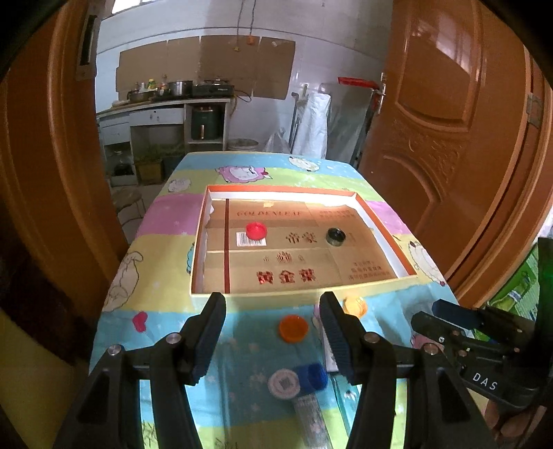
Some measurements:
(1) What's the depth of the cartoon cloth at 162,214 in this frame?
A. 17.1cm
B. 32.8cm
Solution: B
(2) What's the depth of the black cap at 335,237 in this frame?
A. 31.7cm
B. 132.9cm
C. 64.9cm
D. 272.3cm
Solution: A
(3) What's the depth of the surface at 417,232 in this frame?
A. 66.4cm
B. 42.2cm
Solution: A
(4) What's the depth of the white token at 284,382 in this frame?
A. 29.0cm
B. 16.1cm
C. 94.3cm
D. 52.3cm
Solution: B
(5) What's the depth of the shallow cardboard box at 199,242 in this frame?
A. 41.9cm
B. 26.3cm
C. 66.7cm
D. 106.2cm
Solution: B
(6) What's the depth of the kitchen counter at 166,104 in this frame?
A. 229.1cm
B. 116.9cm
Solution: B
(7) is the red cap at 256,230 further away than 57cm from cam
A. Yes
B. No
Solution: B
